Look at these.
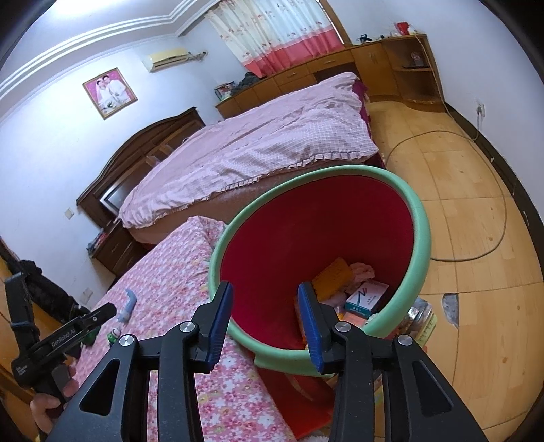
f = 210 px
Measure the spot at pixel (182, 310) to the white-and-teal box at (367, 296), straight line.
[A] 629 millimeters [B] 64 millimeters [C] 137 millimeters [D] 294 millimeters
[D]

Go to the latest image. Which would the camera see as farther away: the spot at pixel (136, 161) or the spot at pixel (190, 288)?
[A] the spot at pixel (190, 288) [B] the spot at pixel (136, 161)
[B]

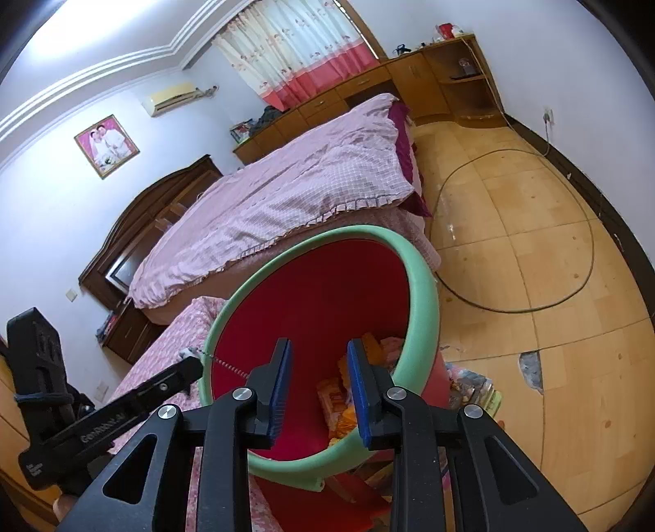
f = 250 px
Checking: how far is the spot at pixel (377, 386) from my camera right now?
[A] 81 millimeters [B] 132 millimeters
[A]

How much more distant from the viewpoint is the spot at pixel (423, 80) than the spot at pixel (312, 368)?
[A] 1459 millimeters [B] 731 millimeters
[A]

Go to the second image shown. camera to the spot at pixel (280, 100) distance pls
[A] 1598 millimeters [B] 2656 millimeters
[B]

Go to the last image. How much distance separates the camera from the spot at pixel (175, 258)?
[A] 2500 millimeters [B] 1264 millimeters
[B]

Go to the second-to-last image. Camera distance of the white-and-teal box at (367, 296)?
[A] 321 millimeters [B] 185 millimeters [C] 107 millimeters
[A]

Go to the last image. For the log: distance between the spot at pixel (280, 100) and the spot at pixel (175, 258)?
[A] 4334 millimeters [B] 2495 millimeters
[B]

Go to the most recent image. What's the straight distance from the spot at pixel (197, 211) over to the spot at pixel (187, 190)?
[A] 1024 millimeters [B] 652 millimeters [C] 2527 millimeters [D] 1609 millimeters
[B]

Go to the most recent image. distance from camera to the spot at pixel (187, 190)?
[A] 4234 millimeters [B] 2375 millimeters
[B]

